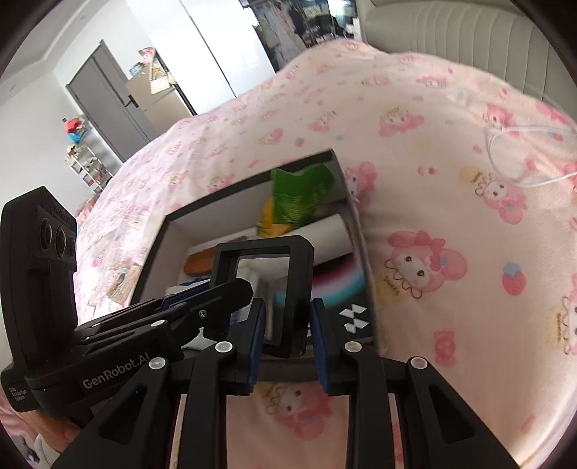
Depth of the spot at (x=437, y=298) from the viewer in centimeters? No need to be exact. Leave out the unit.
16

What's the camera's distance to the spot at (x=185, y=95) in centimeters? No need to be exact. Leave out the unit.
148

Give me the difference in range between the spot at (x=158, y=131) and the spot at (x=201, y=215), the first being farther. [centimeters] No need to be exact. Leave out the unit.
143

Guess how far the spot at (x=435, y=359) is from the lens. [centimeters] No need to be exact. Leave out the unit.
14

